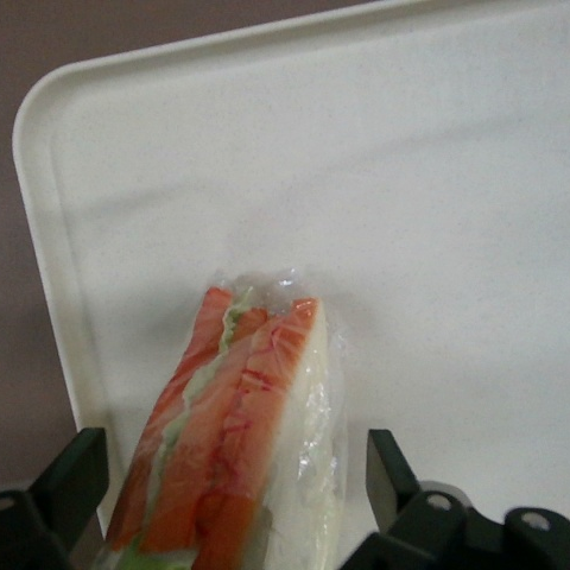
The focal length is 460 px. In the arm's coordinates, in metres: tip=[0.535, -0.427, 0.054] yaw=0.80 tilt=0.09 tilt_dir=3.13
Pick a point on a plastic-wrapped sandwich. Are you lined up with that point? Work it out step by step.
Plastic-wrapped sandwich: pixel (233, 487)
Where the gripper would land: (240, 438)
Offset right in the image ≈ 0.004 m
Offset up in the image ≈ 0.005 m (measured parallel to the ground, though from here the point appears below the landing spot)
Image right, in the arm's axes = (cos(yaw), sin(yaw)) = (cos(0.80), sin(0.80)) = (0.697, 0.717)
Image up, in the arm's axes = (-sin(yaw), cos(yaw)) = (-0.717, 0.697)
Move = offset right * image right + offset up * image up = 0.004 * (0.697, 0.717) + 0.005 * (-0.717, 0.697) = (-0.001, 0.006) m
New position = tip + move = (0.535, -0.427) + (-0.001, 0.006) = (0.534, -0.421) m
Distance to move = sqrt((-0.001)^2 + 0.006^2) = 0.006 m
Lined up (within 0.02 m)? 0.006 < 0.02, so yes
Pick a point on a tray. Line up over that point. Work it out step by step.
Tray: pixel (439, 157)
Where the gripper would land: (240, 438)
Offset right in the image ≈ 0.081 m
Offset up in the image ≈ 0.104 m
Image right, in the arm's axes = (cos(yaw), sin(yaw)) = (cos(0.80), sin(0.80)) = (0.697, 0.717)
Image up, in the arm's axes = (-sin(yaw), cos(yaw)) = (-0.717, 0.697)
Move = offset right * image right + offset up * image up = 0.081 * (0.697, 0.717) + 0.104 * (-0.717, 0.697) = (-0.018, 0.131) m
New position = tip + move = (0.535, -0.427) + (-0.018, 0.131) = (0.517, -0.296) m
Distance to move = sqrt((-0.018)^2 + 0.131^2) = 0.132 m
Lined up before the move (within 0.02 m)? 0.132 >= 0.02, so no
